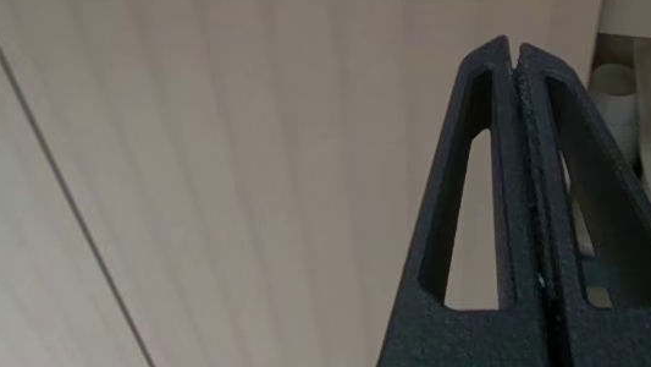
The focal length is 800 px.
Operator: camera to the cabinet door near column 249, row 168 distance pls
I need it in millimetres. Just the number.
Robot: 618
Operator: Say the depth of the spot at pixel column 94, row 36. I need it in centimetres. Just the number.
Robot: 54.9
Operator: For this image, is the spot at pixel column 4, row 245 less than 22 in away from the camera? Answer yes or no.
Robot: No
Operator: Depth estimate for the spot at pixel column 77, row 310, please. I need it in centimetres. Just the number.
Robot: 85.7
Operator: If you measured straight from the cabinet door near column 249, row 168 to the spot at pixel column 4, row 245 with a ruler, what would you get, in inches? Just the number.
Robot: 11.8
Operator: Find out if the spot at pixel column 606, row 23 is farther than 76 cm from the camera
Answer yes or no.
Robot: No
